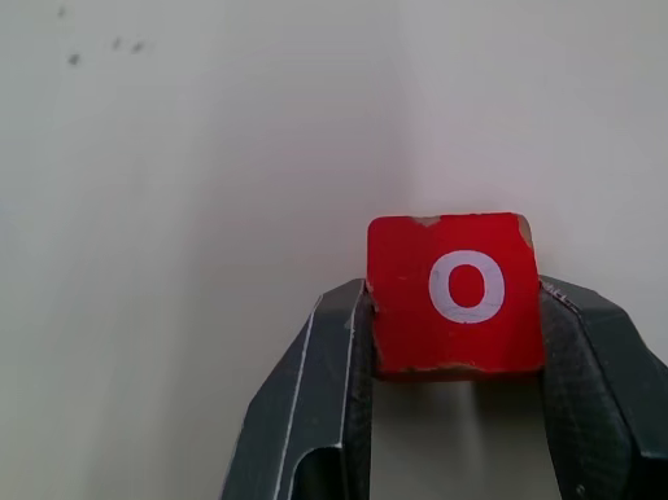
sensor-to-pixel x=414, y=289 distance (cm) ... 9.6
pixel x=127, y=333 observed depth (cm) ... 11.3
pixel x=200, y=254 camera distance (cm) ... 12.0
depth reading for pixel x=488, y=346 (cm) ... 8.9
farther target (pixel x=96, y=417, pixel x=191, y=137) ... pixel x=191, y=137
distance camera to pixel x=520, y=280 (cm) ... 9.3
